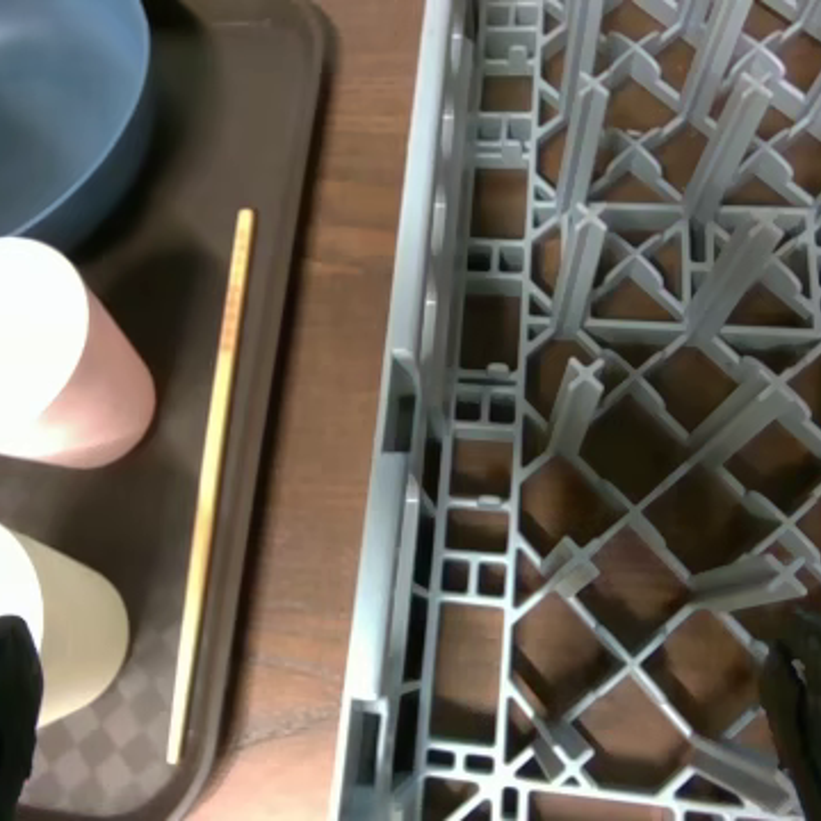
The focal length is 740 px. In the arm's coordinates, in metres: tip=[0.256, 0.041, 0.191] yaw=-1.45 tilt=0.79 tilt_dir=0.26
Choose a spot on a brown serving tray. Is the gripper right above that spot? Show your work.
Brown serving tray: pixel (236, 46)
Where the gripper would land: (458, 679)
Offset right in the picture ≈ -0.110 m
Offset up in the picture ≈ 0.313 m
Picture right, in the arm's axes = (cos(yaw), sin(yaw)) = (cos(-1.45), sin(-1.45)) = (0.121, -0.993)
Picture up, in the arm's axes = (-sin(yaw), cos(yaw)) = (0.993, 0.121)
Move = offset right × picture right + offset up × picture up = -0.110 × (0.121, -0.993) + 0.313 × (0.993, 0.121) = (0.297, 0.147) m
Target = tip + move = (0.256, 0.041) + (0.297, 0.147) = (0.553, 0.188) m
Distance to move = √(0.297² + 0.147²) = 0.331 m
Lined up (within 0.02 m)? 0.331 ≥ 0.02, so no
